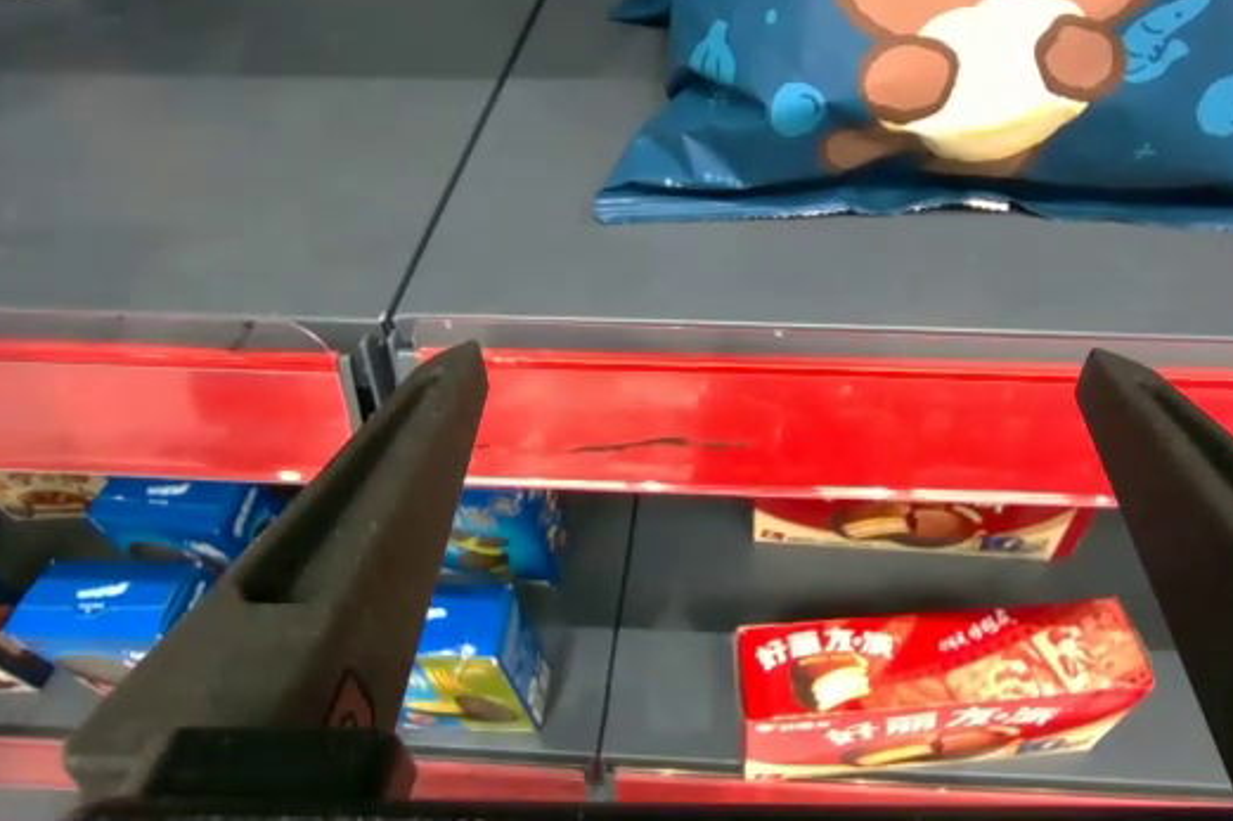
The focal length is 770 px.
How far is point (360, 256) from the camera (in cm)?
22.9
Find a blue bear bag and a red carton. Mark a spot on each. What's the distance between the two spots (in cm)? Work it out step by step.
Blue bear bag: at (950, 76), depth ≈ 19.8 cm
Red carton: at (938, 668), depth ≈ 46.3 cm
Difference in the image plane ≈ 25.6 cm
Depth difference = 46.3 - 19.8 = 26.5 cm
Distance = √(difference in the image plane² + depth difference²) = √(25.6² + 26.5²) = 36.8 cm
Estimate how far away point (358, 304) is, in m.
0.22
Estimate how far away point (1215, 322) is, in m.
0.21
